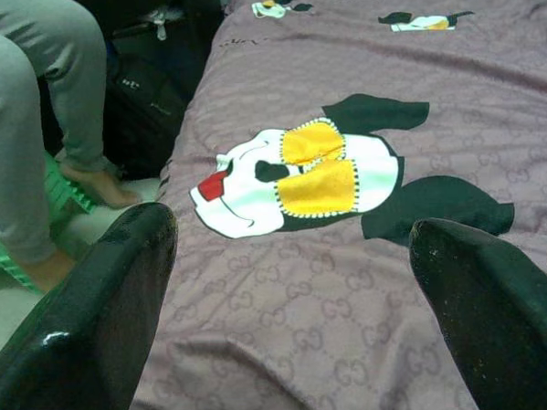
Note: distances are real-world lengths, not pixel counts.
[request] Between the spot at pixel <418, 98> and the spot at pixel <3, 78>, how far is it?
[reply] Roughly 59cm
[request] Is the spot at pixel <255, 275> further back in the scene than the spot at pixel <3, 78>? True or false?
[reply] False
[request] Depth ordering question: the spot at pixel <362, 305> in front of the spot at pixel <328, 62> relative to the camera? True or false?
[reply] True
